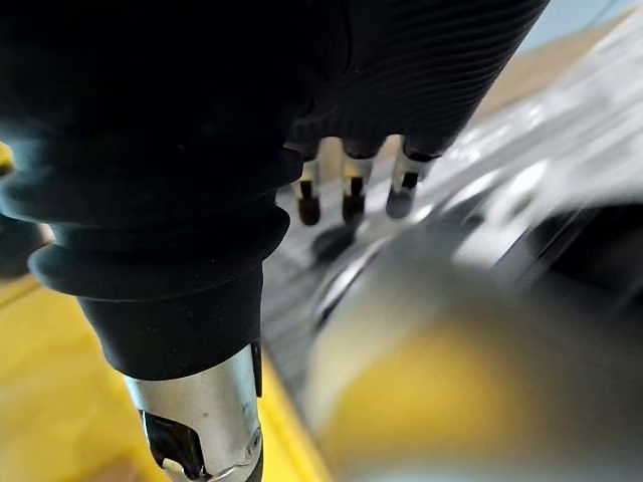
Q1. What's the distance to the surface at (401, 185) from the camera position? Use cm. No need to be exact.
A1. 15

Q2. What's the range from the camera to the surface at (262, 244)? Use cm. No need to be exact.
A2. 7

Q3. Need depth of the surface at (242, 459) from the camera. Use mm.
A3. 76

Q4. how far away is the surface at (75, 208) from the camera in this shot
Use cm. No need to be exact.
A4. 5

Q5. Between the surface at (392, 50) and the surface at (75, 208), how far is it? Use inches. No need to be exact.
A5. 3

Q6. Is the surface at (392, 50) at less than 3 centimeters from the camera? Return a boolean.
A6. false

